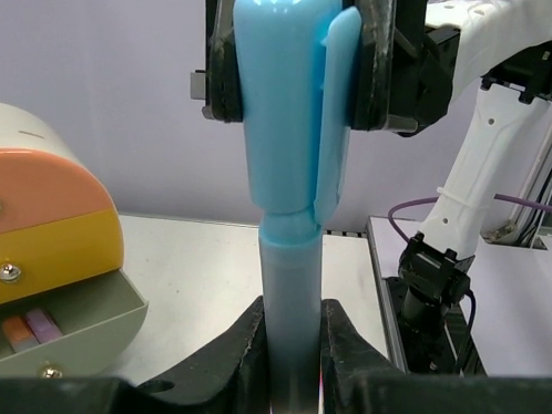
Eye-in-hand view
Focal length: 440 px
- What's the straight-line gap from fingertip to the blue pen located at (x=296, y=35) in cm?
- ~9.4 centimeters
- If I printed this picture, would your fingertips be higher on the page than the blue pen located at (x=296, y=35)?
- no
